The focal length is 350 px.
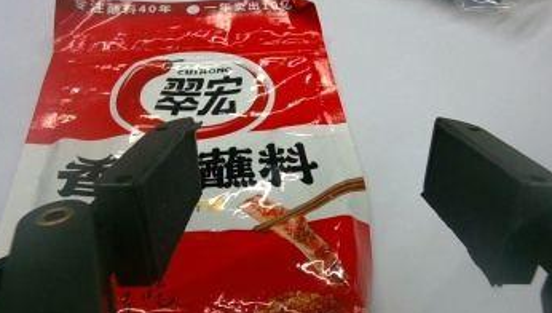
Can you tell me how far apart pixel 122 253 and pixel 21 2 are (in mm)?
246

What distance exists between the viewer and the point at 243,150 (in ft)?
0.549

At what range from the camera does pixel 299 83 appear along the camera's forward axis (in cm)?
19.7

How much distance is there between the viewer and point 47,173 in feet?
0.520

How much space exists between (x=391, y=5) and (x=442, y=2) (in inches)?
1.70

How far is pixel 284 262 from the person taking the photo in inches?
4.94

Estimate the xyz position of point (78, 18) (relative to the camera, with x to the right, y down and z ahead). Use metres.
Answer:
(-0.114, -0.080, 0.205)

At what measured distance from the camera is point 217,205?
0.472ft

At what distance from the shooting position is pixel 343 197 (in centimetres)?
14.7

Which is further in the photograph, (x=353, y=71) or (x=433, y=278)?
(x=353, y=71)

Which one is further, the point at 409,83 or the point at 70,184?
the point at 409,83

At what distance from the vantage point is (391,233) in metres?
0.151

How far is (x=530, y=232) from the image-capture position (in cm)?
7.2

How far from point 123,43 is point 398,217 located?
0.179 meters

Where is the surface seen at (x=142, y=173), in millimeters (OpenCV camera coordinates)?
(-29, 4, 76)

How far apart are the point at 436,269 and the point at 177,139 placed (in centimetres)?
11.8

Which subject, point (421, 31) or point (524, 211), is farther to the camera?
point (421, 31)
